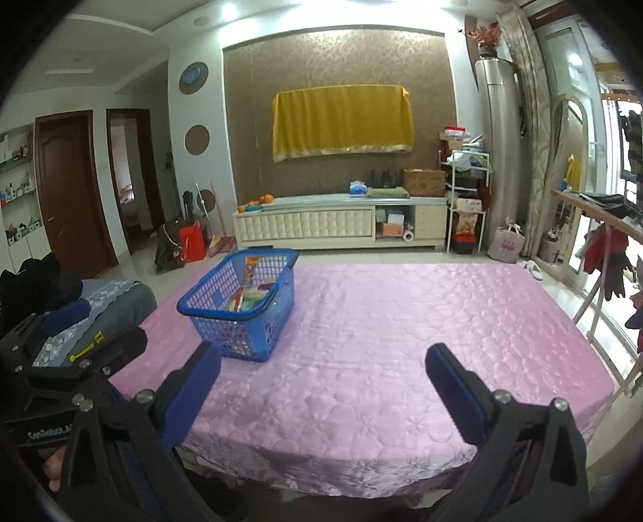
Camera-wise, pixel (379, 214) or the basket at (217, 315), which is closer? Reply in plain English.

That would be the basket at (217, 315).

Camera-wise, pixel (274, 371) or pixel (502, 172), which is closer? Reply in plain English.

That would be pixel (274, 371).

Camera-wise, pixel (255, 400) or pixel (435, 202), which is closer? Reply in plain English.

That would be pixel (255, 400).

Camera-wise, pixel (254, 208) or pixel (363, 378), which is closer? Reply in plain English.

That would be pixel (363, 378).

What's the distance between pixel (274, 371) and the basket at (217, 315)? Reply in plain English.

Looks like 5.5 inches.

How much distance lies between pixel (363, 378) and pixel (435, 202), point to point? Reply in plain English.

approx 64.6 inches

